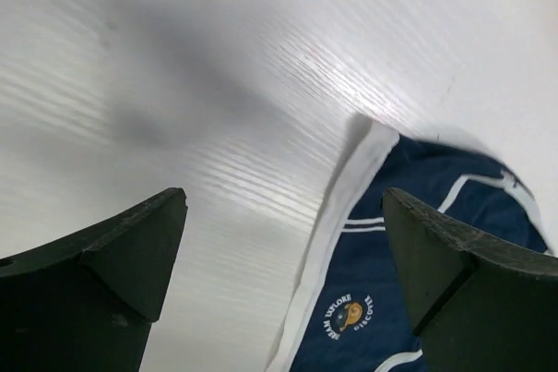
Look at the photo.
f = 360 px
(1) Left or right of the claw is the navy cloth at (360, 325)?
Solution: Right.
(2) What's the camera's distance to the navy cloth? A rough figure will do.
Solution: 263 millimeters.
